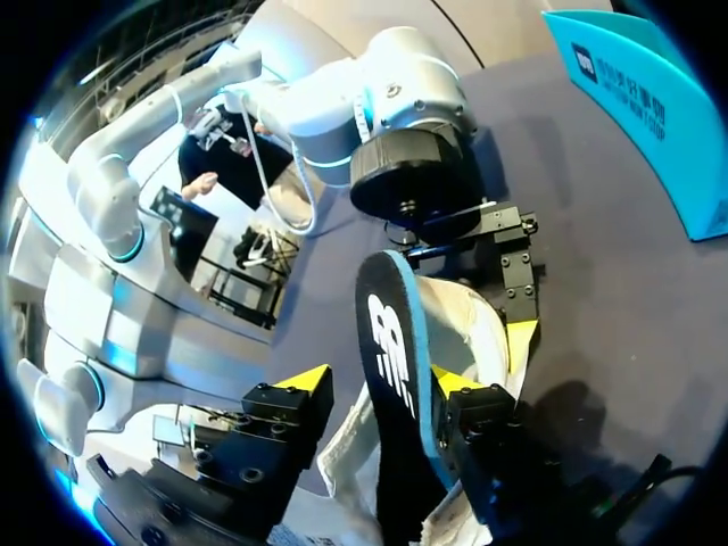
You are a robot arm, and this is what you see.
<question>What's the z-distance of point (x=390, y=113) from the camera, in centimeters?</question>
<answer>16.3 cm</answer>
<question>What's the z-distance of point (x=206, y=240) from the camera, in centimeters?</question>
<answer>207.1 cm</answer>
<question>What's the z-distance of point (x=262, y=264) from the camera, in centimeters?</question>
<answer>212.3 cm</answer>
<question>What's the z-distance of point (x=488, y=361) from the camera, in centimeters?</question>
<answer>11.2 cm</answer>
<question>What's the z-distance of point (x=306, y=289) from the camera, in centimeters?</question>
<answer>42.5 cm</answer>
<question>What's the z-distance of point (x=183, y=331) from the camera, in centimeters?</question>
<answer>49.5 cm</answer>
